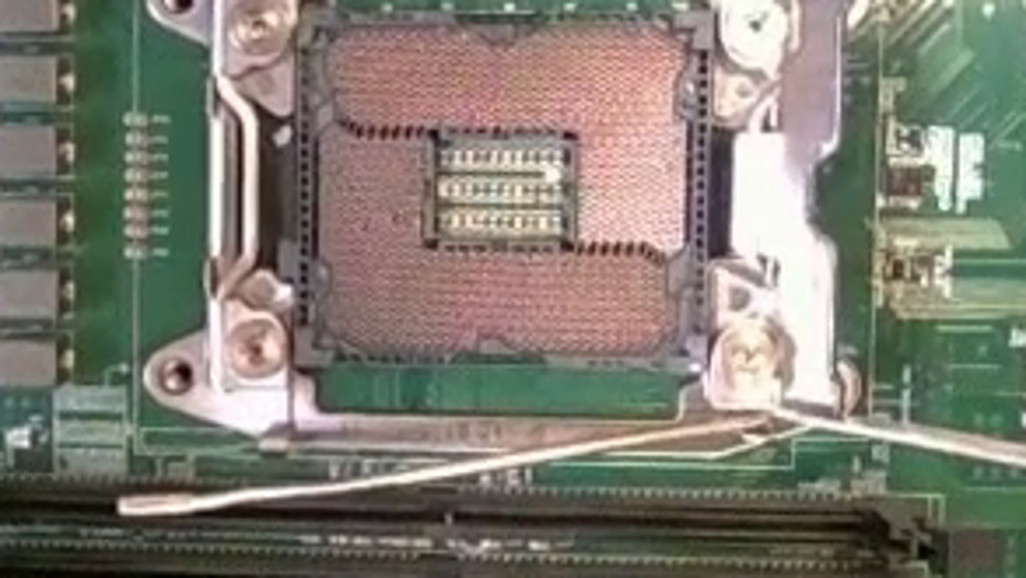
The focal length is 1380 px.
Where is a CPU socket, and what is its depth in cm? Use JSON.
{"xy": [520, 159], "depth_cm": 19.7}
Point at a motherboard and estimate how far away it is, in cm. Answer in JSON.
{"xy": [36, 36], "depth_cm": 20.2}
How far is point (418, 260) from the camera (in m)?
0.20
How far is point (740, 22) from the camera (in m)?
0.19
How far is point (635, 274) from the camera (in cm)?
19.6
